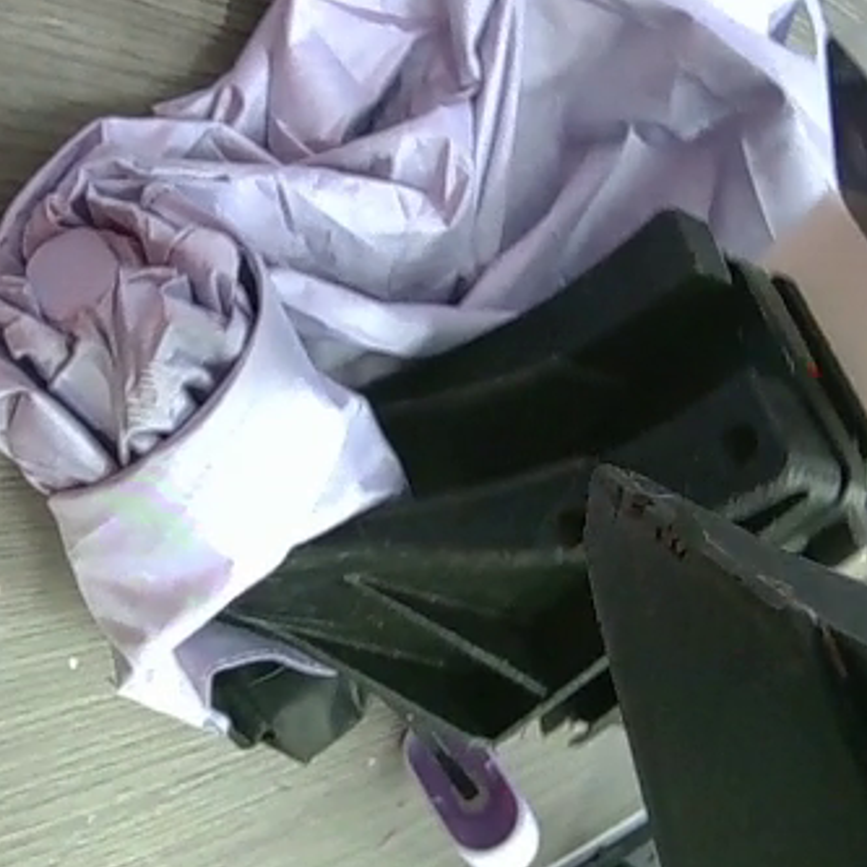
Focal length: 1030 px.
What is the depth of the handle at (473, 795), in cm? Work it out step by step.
True size ~ 2.6 cm
Edges: (439, 816), (506, 776)
Apparent size = sqrt((506 - 439)**2 + (816 - 776)**2) = 78 px
Distance from the camera = focal length * true size / apparent size = 1030 * 2.6 / 78 = 34.3 cm
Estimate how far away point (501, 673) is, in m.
0.219
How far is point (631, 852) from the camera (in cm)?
53.1
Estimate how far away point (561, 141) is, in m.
0.232
